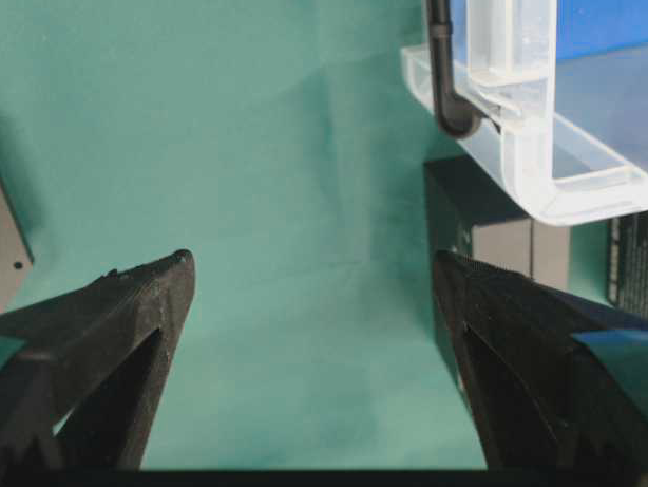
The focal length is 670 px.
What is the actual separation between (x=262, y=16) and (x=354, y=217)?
132mm

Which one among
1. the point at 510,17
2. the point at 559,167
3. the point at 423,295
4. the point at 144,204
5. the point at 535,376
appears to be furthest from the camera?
the point at 423,295

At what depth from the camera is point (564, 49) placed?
15.18 inches

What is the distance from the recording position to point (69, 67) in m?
0.346

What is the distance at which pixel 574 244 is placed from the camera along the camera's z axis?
46.1 cm

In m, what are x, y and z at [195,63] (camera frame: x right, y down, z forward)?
(-0.069, -0.096, 0.357)

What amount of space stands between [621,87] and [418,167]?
0.128 m

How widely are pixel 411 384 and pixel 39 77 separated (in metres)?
0.318

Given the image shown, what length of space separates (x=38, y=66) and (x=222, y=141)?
0.103m

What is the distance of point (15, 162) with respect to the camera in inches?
14.30

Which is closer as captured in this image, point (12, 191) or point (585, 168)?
point (585, 168)

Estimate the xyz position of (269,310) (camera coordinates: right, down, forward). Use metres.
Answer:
(-0.035, 0.043, 0.438)

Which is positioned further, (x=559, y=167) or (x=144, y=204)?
(x=144, y=204)

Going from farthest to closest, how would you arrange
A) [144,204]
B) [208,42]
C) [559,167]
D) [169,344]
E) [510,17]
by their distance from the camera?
[144,204] → [208,42] → [559,167] → [510,17] → [169,344]

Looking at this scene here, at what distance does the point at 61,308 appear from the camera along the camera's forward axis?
0.116m

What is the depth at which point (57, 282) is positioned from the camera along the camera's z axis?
1.315ft

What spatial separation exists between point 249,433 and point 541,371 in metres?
0.409

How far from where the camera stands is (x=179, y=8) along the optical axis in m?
0.343

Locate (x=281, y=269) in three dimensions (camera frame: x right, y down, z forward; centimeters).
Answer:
(-2.7, 1.7, 42.6)

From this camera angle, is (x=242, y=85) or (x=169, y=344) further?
(x=242, y=85)

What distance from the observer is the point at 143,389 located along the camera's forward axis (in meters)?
0.134

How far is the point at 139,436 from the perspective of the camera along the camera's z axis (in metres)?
0.132

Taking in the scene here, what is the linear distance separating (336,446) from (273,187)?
21.8cm
